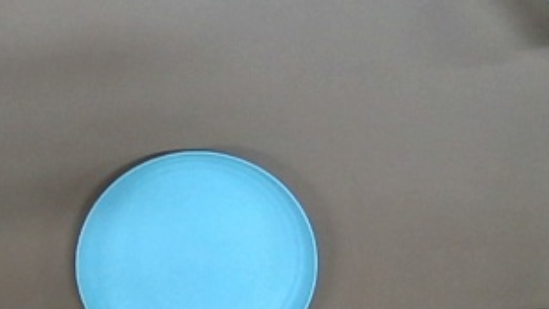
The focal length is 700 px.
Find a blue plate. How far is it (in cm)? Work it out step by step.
Position in the image: (194, 264)
Edge pixels: (74, 264), (318, 264)
Size in pixels = 318 - 74 = 244 px
Actual size ≈ 20.2 cm
Depth = focal length * actual size / size in pixels = 700 * 20.2 / 244 = 58.0 cm
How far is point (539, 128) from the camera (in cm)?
56.4
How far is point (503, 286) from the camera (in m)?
0.596
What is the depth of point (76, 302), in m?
0.602
